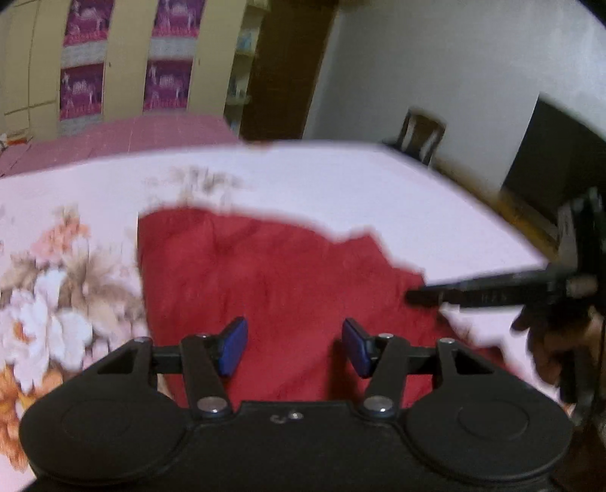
[INFO] viewer distance to point (464, 177): 1.46m
[INFO] viewer distance to point (446, 172): 1.53m
[INFO] viewer distance to point (440, 62): 1.54m
[INFO] viewer distance to point (283, 97): 2.59m
[INFO] viewer distance to point (289, 209): 0.40m
[INFO] viewer distance to point (97, 55): 1.21m
[INFO] est. distance point (440, 62) to point (340, 44): 1.22m
[INFO] depth reading for point (340, 44): 2.29m
